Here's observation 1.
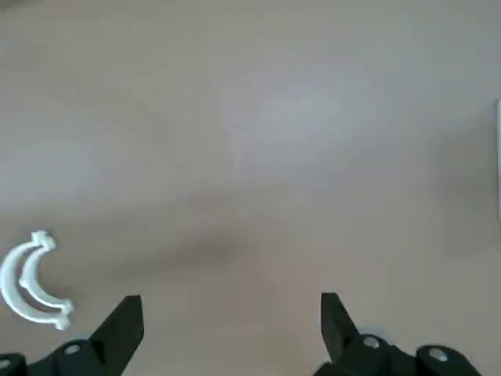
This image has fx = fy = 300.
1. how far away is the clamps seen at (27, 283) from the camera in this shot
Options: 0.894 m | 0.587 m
0.587 m
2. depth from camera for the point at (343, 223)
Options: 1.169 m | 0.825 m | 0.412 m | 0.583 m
0.583 m
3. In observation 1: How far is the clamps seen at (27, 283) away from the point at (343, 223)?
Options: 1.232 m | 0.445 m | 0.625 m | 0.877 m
0.625 m
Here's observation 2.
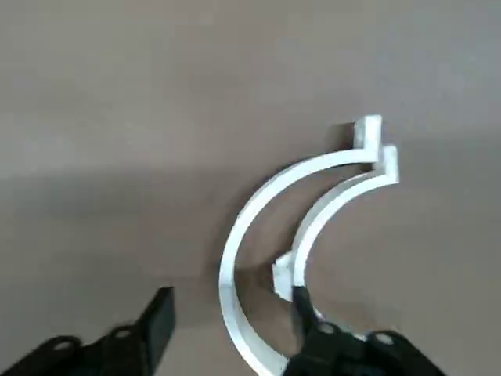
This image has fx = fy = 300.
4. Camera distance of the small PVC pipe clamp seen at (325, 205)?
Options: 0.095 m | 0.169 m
0.169 m
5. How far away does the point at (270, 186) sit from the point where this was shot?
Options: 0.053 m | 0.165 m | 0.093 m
0.165 m
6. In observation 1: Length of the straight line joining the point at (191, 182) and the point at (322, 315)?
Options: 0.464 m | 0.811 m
0.464 m
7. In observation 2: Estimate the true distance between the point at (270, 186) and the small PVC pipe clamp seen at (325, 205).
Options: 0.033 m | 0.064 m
0.033 m
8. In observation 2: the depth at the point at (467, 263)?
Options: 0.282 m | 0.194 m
0.194 m
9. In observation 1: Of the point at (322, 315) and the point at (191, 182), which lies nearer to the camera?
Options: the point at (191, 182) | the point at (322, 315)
the point at (322, 315)
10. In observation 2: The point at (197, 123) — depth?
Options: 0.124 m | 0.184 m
0.184 m
